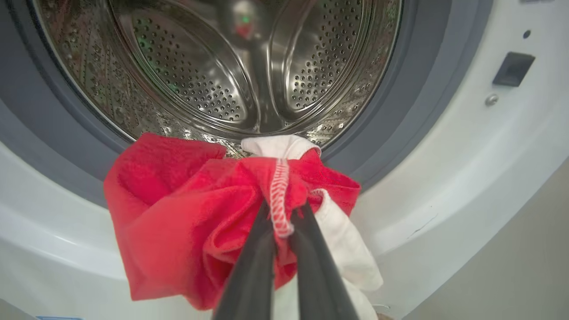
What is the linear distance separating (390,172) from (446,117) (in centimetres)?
5.9

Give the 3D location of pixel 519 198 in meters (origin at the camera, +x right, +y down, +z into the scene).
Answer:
(0.199, 0.022, 0.177)

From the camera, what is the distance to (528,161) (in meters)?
0.158

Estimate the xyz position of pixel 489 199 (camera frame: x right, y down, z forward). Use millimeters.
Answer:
(177, 24, 183)

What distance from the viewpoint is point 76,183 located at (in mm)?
188

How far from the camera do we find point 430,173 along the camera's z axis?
18.4cm

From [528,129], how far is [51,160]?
0.370 meters

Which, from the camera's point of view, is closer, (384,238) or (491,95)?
(491,95)

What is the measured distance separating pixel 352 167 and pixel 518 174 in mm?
129

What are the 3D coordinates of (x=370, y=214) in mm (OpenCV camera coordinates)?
(85, 42, 216)

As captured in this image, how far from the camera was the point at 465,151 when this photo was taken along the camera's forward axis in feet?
0.556

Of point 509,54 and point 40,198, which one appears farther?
point 40,198

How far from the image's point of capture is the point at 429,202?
19.7cm

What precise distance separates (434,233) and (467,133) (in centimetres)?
10.4

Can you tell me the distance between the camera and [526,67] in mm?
133

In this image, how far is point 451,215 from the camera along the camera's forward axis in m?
0.200

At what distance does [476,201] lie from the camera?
18.7 cm

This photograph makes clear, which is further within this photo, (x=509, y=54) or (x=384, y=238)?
(x=384, y=238)

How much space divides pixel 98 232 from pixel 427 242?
34.1cm

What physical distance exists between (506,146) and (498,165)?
16mm

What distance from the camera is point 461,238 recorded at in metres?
0.207
